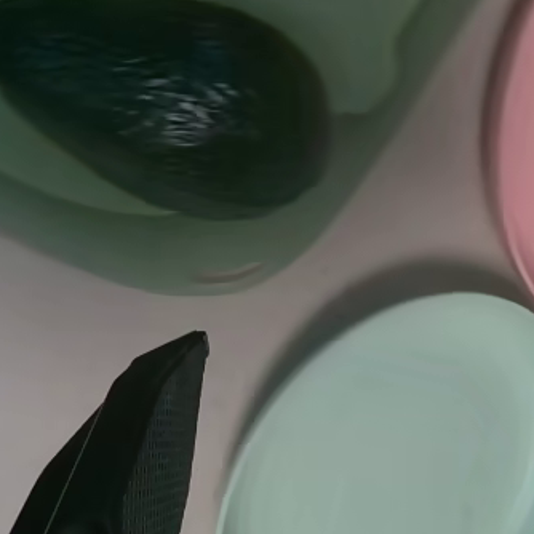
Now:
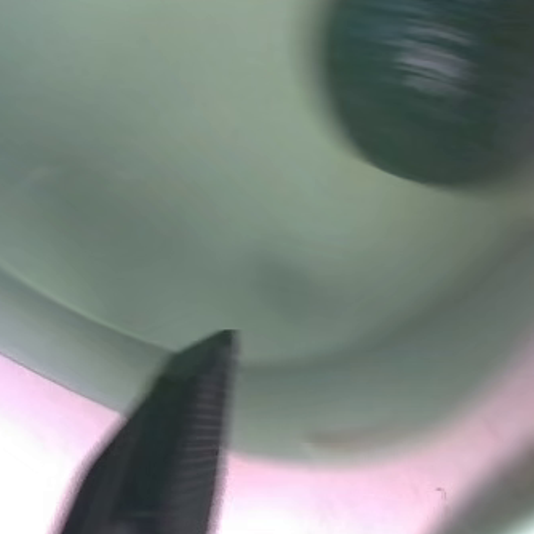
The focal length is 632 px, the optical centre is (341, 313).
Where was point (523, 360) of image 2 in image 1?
[352, 219]
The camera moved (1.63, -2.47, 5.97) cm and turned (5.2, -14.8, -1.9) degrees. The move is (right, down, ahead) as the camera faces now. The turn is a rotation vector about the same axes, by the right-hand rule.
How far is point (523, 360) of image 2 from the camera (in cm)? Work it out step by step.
Same point in image 1: (352, 219)
Lens distortion: small
Corrected for the turn = (352, 219) rotated by (-5.2, 14.8, 1.9) degrees = (521, 278)
Shift in y = 278 - 360 = -82 px
Pixels from centre = 278 - 313 = -35 px
Depth = (focal length * move down - pixels from centre * move ahead) / shift = (632 * (-2.47) - (-35) * 5.97) / (-82) = (-1561.04 - (-208.95)) / (-82) = -1352.09 / (-82) = 16.5 cm
